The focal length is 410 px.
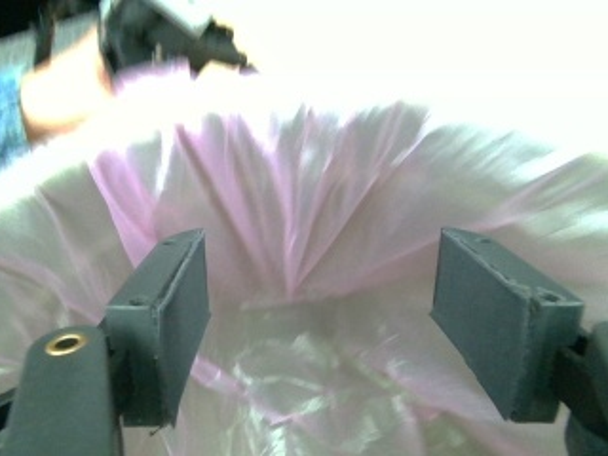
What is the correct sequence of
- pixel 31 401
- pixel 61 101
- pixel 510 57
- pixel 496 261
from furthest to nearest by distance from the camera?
pixel 510 57 → pixel 61 101 → pixel 496 261 → pixel 31 401

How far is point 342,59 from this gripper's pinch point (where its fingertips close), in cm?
32.2

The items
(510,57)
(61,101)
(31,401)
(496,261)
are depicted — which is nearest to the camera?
(31,401)

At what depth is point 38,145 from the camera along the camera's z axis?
11.89 inches

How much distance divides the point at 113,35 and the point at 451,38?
30.1 centimetres

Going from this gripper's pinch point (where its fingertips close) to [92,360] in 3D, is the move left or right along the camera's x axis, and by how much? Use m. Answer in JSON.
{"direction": "left", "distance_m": 0.035}

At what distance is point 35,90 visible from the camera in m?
0.293

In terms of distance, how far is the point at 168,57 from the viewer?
28.3 centimetres

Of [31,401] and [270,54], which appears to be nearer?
[31,401]

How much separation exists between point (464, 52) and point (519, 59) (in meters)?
0.049

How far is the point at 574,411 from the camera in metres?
0.067

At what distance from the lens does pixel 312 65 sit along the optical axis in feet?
1.267

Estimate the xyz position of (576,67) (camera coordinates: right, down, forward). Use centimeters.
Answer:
(24.2, -14.3, 37.5)

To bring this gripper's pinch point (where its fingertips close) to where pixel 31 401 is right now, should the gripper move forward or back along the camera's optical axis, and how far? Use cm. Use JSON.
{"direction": "back", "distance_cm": 6.3}

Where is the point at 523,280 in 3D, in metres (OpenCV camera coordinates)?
(0.041, 0.010, 0.078)

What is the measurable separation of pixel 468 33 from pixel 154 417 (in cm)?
43.4

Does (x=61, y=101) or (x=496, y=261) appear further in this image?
(x=61, y=101)

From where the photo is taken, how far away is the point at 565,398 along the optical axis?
6.9 centimetres

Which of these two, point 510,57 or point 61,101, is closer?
point 61,101

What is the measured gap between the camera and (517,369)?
7.4cm

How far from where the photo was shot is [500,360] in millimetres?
79

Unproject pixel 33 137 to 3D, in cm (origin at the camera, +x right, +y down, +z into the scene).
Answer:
(-20.3, -6.8, 29.9)

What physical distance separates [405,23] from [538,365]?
0.406m

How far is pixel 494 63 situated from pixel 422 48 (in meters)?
0.066

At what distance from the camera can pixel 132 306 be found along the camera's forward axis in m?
0.066

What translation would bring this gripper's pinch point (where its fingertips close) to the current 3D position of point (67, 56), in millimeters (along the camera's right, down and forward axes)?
(-177, -132, 180)
